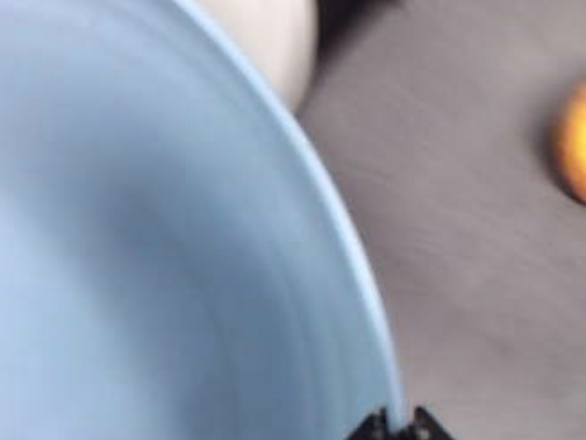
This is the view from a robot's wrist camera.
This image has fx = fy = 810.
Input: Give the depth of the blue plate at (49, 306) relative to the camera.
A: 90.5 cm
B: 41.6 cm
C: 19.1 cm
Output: C: 19.1 cm
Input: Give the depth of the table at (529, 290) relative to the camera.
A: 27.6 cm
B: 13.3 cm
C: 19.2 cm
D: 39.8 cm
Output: D: 39.8 cm
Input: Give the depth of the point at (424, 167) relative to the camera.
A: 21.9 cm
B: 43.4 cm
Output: B: 43.4 cm
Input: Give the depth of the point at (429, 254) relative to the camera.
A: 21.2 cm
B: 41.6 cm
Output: B: 41.6 cm
